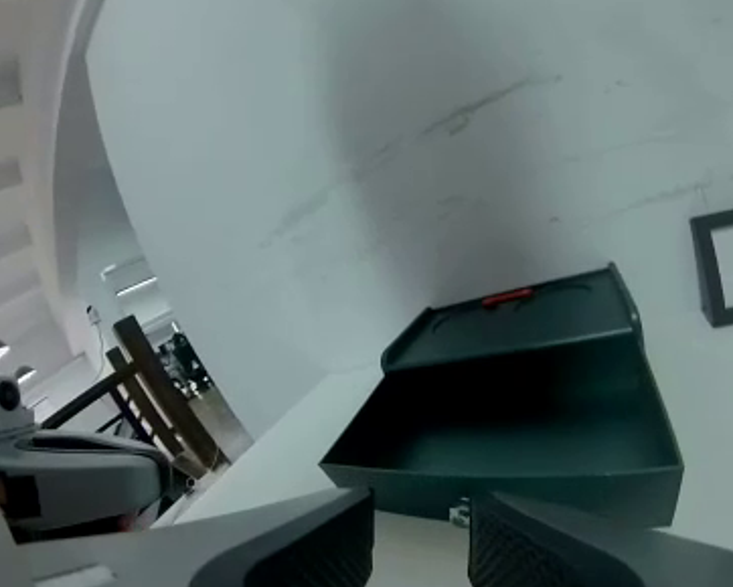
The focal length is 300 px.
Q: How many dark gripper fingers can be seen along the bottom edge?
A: Two
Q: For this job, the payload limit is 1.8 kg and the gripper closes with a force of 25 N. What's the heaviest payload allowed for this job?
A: The payload limit is 1.8 kg.
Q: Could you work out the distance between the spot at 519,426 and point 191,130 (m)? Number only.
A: 0.744
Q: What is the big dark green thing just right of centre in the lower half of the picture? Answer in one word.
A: Box
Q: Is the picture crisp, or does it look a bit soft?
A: A bit soft
